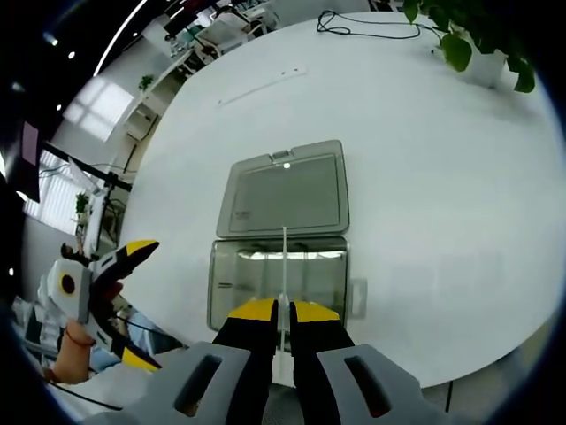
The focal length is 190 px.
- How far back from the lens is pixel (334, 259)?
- Approximately 7.9 inches.
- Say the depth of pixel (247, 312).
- Estimated at 3.4 inches.
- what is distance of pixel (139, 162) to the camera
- Pixel (139, 162) sits about 110.7 inches away.
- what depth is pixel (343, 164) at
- Pixel (343, 164) sits about 7.9 inches away.
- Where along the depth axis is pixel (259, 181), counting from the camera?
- Estimated at 9.9 inches.
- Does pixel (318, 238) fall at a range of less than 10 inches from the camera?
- Yes
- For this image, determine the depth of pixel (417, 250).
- The depth is 6.4 inches.
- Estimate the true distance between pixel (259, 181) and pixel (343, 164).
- Roughly 4.5 inches.
